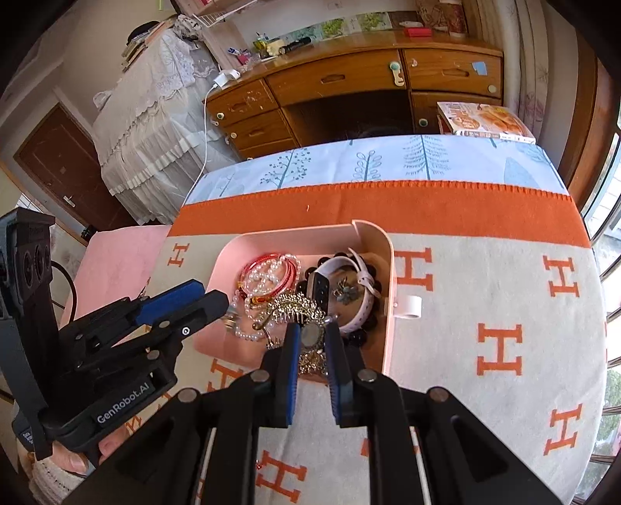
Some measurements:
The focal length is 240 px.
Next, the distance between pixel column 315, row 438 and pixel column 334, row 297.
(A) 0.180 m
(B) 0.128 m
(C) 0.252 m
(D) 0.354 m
(B) 0.128 m

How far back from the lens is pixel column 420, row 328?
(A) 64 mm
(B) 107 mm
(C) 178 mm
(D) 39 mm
(C) 178 mm

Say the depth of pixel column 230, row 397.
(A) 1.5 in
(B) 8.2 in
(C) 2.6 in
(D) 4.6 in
(C) 2.6 in

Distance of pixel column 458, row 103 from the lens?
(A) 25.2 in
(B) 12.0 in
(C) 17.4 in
(C) 17.4 in

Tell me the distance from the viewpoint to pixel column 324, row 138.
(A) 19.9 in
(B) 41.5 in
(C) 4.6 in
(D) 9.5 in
(B) 41.5 in

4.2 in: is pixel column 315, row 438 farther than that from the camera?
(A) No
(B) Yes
(B) Yes

